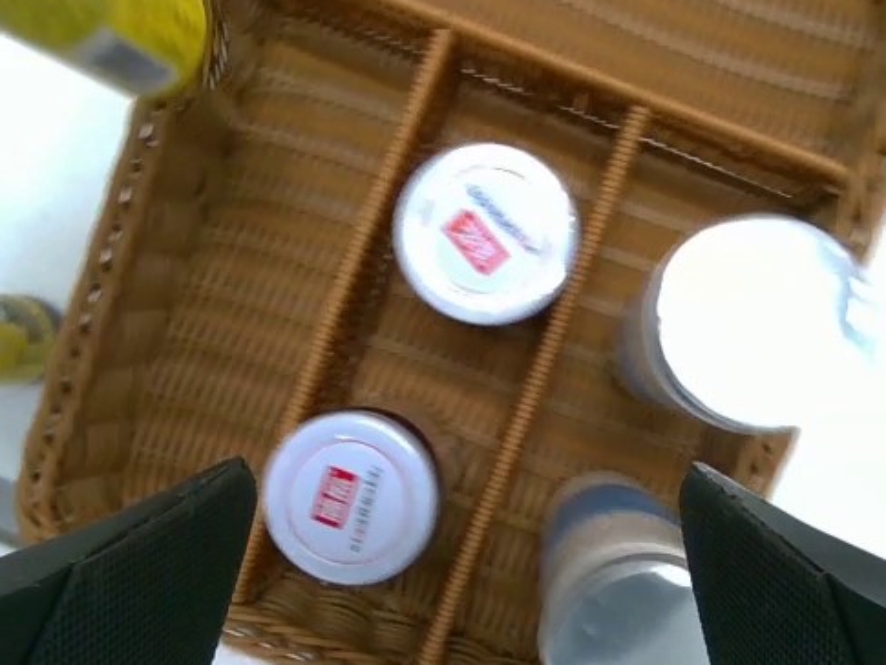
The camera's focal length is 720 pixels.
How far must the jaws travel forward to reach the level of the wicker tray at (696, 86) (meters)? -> I'd say 0.239 m.
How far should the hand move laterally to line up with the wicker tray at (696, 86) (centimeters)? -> It's 9.8 cm to the right.
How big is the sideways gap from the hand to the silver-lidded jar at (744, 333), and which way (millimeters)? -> Maybe 71 mm to the right.
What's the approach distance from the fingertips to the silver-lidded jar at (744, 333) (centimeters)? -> Looks like 5.1 cm.
